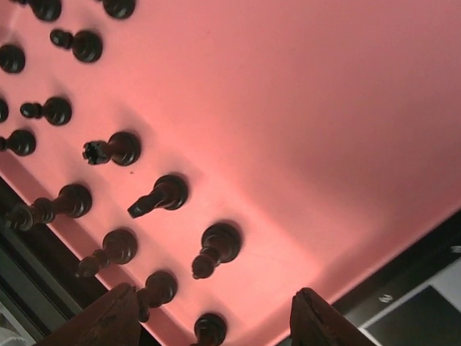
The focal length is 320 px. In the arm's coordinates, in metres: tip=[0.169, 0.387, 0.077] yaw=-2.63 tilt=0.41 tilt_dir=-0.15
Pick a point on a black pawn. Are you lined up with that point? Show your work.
Black pawn: pixel (22, 142)
Going straight down, the gripper lands at: (258, 240)
Gap right in the image ≈ -0.134 m
Gap up in the image ≈ 0.045 m
Image right, in the arm's axes = (cos(yaw), sin(yaw)) = (cos(-2.63), sin(-2.63)) = (-0.872, -0.490)
Image up, in the arm's axes = (-sin(yaw), cos(yaw)) = (0.490, -0.872)
Move = gap right × image right + gap up × image up = -0.134 × (-0.872, -0.490) + 0.045 × (0.490, -0.872) = (0.139, 0.026) m
Target = tip + move = (0.169, 0.387) + (0.139, 0.026) = (0.308, 0.413) m
Length of the move = √(0.139² + 0.026²) = 0.141 m
Lined up (within 0.02 m)? 0.141 ≥ 0.02, so no
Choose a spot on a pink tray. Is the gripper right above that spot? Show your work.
Pink tray: pixel (312, 120)
Going straight down, the gripper lands at: (258, 240)
Gap right in the image ≈ 0.021 m
Gap up in the image ≈ 0.056 m
Image right, in the arm's axes = (cos(yaw), sin(yaw)) = (cos(-2.63), sin(-2.63)) = (-0.872, -0.490)
Image up, in the arm's axes = (-sin(yaw), cos(yaw)) = (0.490, -0.872)
Move = gap right × image right + gap up × image up = 0.021 × (-0.872, -0.490) + 0.056 × (0.490, -0.872) = (0.009, -0.059) m
Target = tip + move = (0.169, 0.387) + (0.009, -0.059) = (0.178, 0.328) m
Length of the move = √(0.009² + (-0.059)²) = 0.060 m
Lined up (within 0.02 m)? 0.060 ≥ 0.02, so no
